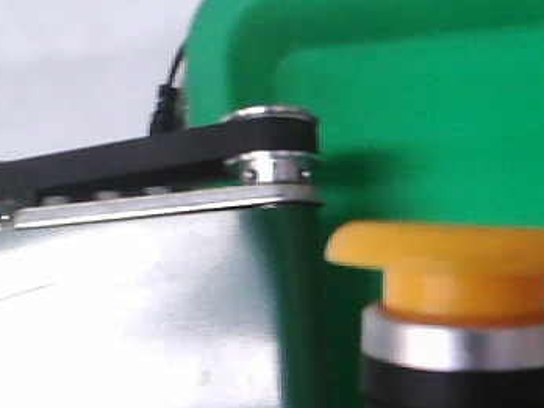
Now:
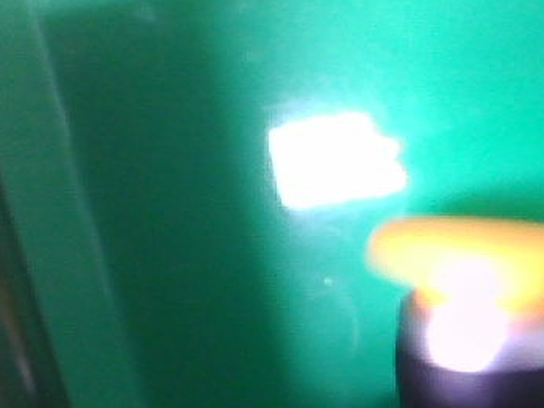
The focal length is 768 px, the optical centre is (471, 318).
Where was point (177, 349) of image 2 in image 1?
[338, 379]
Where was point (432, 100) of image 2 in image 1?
hidden
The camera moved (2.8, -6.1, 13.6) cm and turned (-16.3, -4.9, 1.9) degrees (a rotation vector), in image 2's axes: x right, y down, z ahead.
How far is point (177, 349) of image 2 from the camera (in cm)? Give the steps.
Same point in image 1: (338, 379)
Lens distortion: small
Corrected for the turn = (338, 379) rotated by (16.3, 4.9, -1.9) degrees = (402, 162)
Parallax in x = 402 - 177 = 225 px
Pixels from centre = 402 - 471 = -69 px
Depth = (focal length · move right - pixels from centre · move ahead) / parallax = (768 · 2.8 - (-69) · 13.6) / 225 = (2150.4 - (-938.4)) / 225 = 3088.8 / 225 = 13.7 cm
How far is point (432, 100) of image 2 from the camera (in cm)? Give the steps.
Same point in image 1: hidden, so can't triangulate
Depth ≈ 12.8 cm
